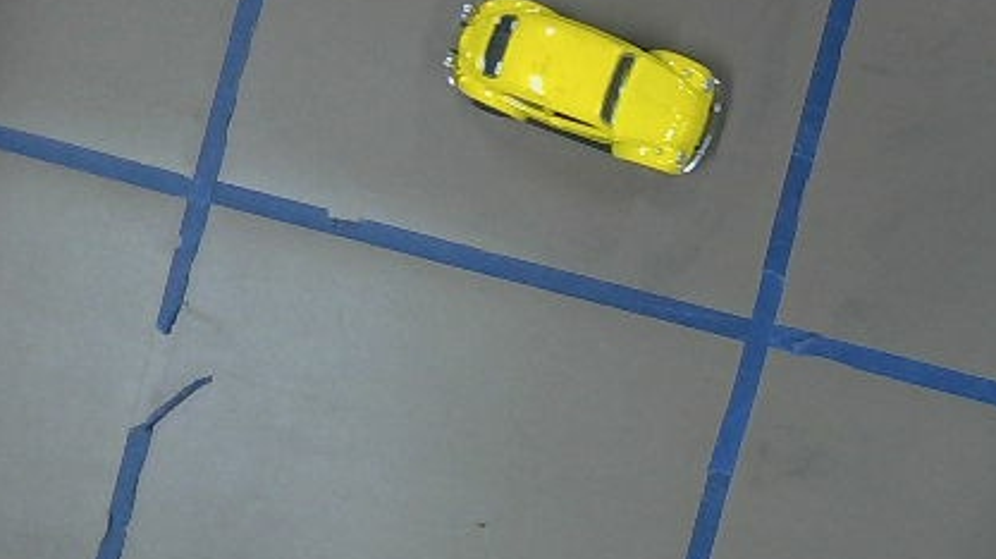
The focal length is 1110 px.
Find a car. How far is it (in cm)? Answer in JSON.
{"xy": [529, 65], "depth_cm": 45.1}
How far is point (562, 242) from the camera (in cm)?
47.8
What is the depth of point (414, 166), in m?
0.48
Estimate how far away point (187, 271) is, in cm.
48.0
